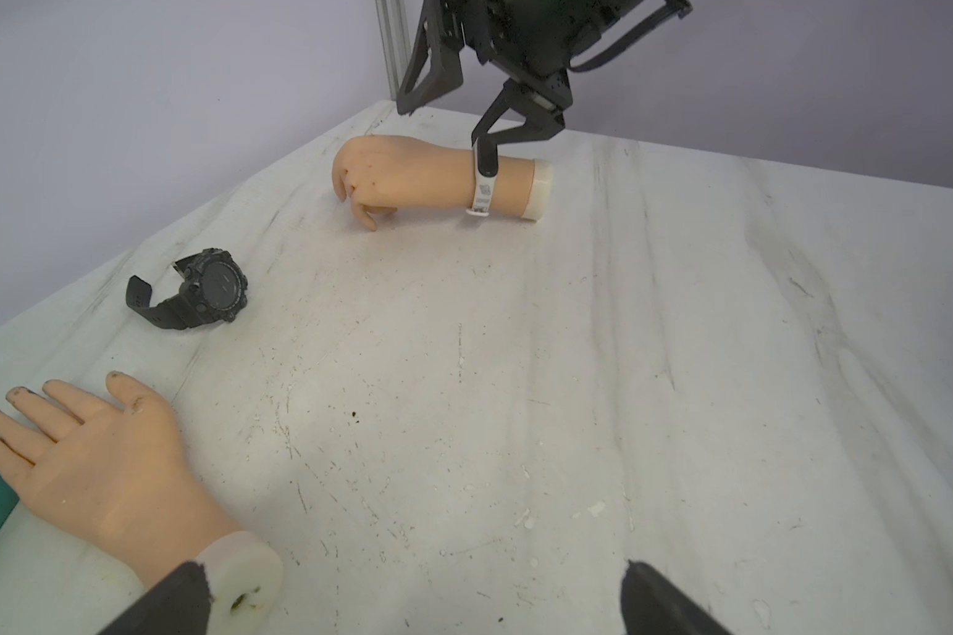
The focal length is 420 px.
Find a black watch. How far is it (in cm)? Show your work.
Location: (212, 298)
Endpoints: (140, 313), (244, 275)
Size in the image = √((244 - 140)² + (313 - 275)²) = 111 px
Actual size ≈ 9.0 cm
Distance = focal length · actual size / size in the image = 420 · 9.0 / 111 = 34.1 cm
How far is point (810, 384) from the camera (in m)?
0.249
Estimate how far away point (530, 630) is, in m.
0.190
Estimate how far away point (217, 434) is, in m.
0.287
